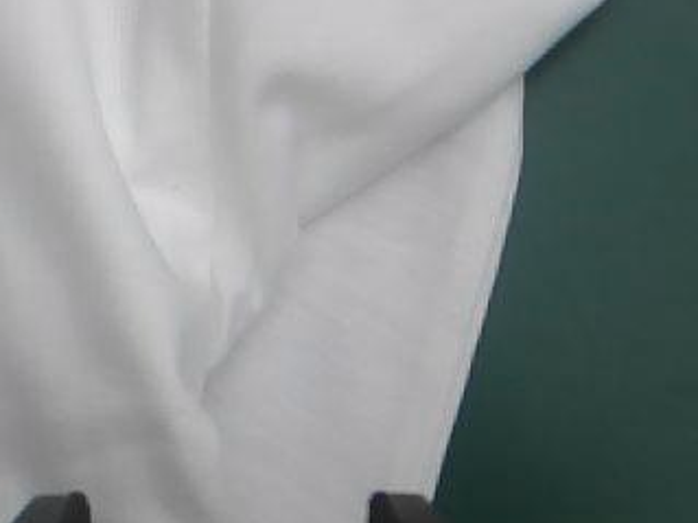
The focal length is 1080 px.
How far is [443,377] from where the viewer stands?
209 mm

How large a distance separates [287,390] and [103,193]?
52 millimetres

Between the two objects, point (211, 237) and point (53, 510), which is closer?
point (53, 510)

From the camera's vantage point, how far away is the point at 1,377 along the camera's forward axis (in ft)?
0.69

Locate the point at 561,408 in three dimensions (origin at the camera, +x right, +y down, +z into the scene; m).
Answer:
(0.039, 0.027, 0.208)

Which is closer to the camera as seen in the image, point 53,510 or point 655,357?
point 53,510

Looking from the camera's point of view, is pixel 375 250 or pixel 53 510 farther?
pixel 375 250

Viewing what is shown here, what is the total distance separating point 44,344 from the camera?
0.21 meters

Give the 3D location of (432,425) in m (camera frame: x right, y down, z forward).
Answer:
(0.016, 0.031, 0.209)

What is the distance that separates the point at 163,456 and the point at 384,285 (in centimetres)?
5.4

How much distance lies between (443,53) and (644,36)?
1.54 inches

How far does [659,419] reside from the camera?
0.681 feet

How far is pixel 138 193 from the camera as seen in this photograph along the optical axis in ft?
0.68

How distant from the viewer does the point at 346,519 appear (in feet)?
0.68

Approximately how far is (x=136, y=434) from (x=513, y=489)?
72mm

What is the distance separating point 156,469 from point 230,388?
2.2 centimetres

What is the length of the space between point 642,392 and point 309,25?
0.09 m

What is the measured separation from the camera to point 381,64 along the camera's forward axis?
20.1 cm

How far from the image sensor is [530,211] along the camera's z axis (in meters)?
0.21

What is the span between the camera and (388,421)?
209mm

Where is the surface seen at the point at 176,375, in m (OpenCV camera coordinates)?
(-0.034, 0.022, 0.209)
